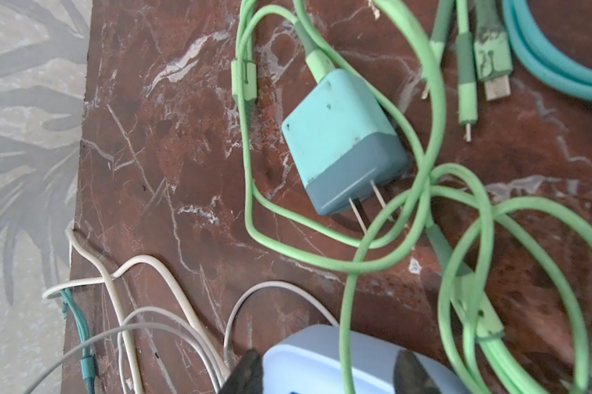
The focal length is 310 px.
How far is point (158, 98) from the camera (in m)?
0.275
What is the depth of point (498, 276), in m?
0.116
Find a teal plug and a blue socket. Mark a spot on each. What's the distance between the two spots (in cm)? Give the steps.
Teal plug: pixel (338, 140), depth ≈ 12.7 cm
Blue socket: pixel (376, 385), depth ≈ 11.0 cm
Offset across the image ≈ 8.4 cm
Depth offset = 12.7 - 11.0 = 1.7 cm
Straight-line distance = sqrt(offset across the image^2 + depth offset^2) = sqrt(8.4^2 + 1.7^2) = 8.6 cm
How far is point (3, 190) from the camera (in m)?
0.416
